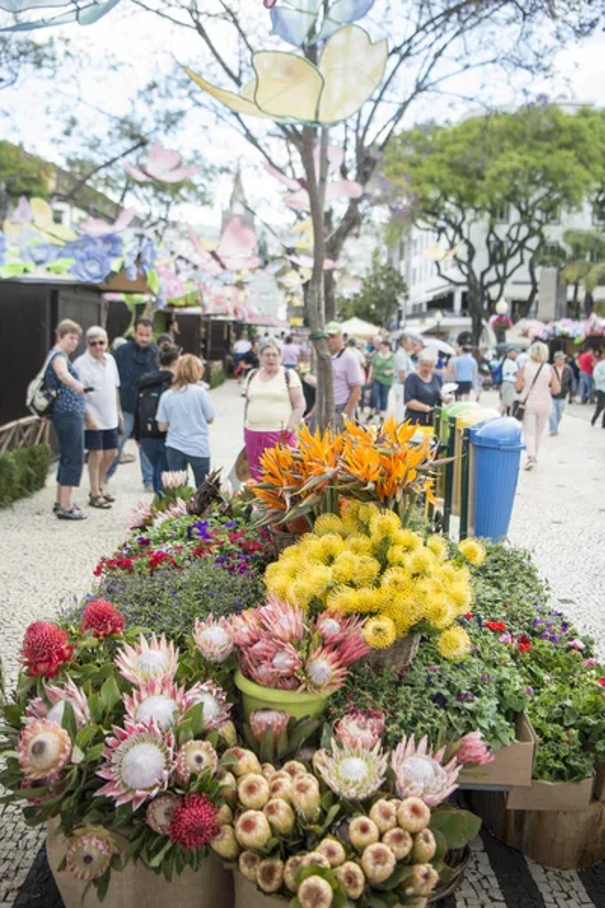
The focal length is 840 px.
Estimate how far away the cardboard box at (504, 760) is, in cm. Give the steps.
Opposite edges: (460, 787), (528, 721)
Physical size: about 29.8 cm
Apparent size = sqrt((528 - 460)^2 + (787 - 721)^2) = 95 px
Depth = focal length * physical size / apparent size = 840 * 29.8 / 95 = 263.5 cm
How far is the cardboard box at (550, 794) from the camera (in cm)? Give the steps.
Opposite edges: (507, 797), (592, 794)
Physical size: about 27.7 cm
Apparent size = sqrt((592 - 507)^2 + (797 - 794)^2) = 85 px
Depth = focal length * physical size / apparent size = 840 * 27.7 / 85 = 273.7 cm
